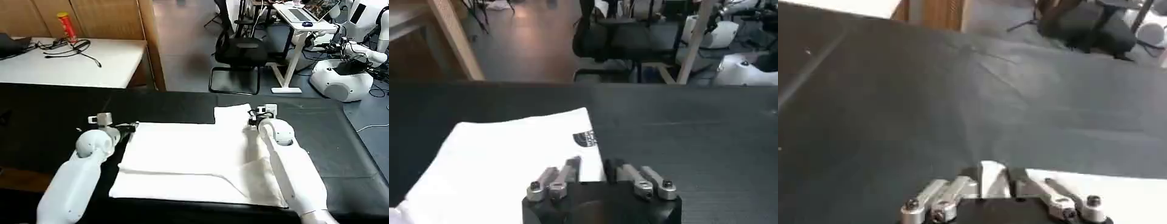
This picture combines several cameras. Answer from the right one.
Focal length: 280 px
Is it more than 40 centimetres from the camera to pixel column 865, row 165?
no
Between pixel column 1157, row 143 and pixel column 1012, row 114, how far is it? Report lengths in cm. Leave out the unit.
15.0
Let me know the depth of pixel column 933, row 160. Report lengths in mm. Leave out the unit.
224
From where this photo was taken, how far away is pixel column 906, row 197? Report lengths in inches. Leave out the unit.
7.9
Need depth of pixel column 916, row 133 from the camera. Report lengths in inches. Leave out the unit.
9.5
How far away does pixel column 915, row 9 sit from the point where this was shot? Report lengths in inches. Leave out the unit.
39.4
